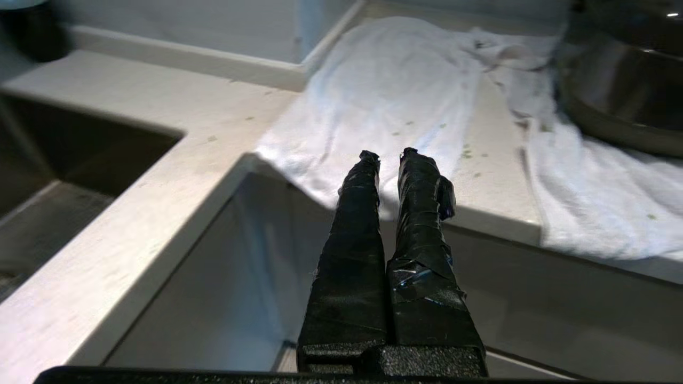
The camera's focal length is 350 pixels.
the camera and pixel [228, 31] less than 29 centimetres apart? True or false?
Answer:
false
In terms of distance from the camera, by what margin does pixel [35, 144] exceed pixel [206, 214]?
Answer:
22.3 centimetres farther.
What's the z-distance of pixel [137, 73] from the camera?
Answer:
It's about 62.5 centimetres away.
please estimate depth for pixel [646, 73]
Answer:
Looks like 40.0 centimetres.
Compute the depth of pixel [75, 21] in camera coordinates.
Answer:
Looks like 65.6 centimetres.
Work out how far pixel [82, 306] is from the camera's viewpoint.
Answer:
It's 31.2 centimetres away.
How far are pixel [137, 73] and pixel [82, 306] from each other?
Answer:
It comes to 47.3 centimetres.
